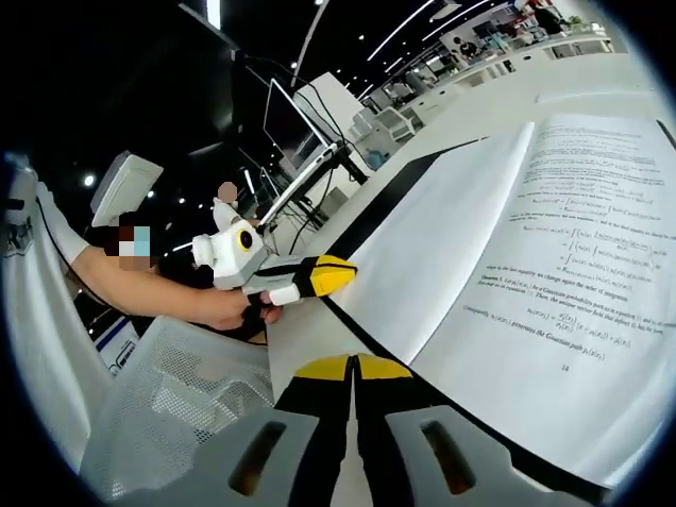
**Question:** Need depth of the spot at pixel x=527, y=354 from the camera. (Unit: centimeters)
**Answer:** 5.9

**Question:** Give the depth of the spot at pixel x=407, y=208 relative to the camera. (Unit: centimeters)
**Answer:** 26.9

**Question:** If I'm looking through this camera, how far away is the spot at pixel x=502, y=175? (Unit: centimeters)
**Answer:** 15.2

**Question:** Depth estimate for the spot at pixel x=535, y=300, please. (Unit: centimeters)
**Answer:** 7.1

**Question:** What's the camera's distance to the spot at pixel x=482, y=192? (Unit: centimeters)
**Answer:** 16.2

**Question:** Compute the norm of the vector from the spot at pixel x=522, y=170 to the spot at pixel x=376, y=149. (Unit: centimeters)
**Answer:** 392.9

